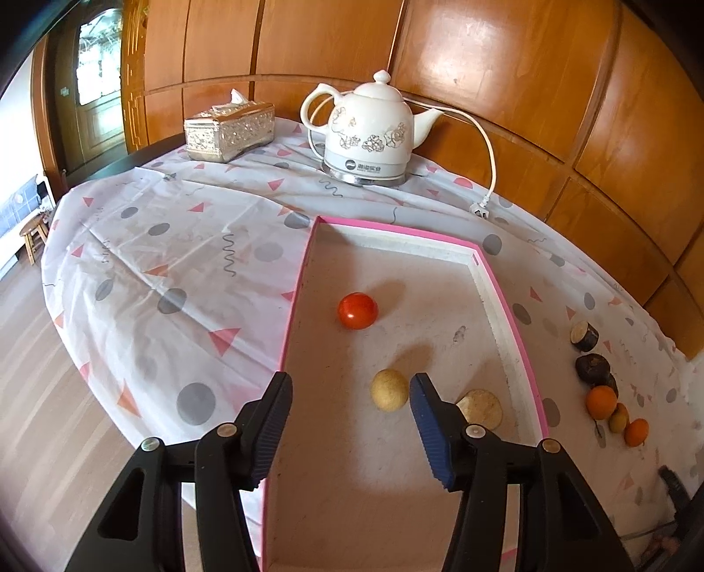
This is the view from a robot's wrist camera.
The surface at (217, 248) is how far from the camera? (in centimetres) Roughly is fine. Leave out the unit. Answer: 26
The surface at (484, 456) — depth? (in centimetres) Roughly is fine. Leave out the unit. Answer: 6
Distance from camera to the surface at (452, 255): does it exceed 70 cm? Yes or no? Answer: no
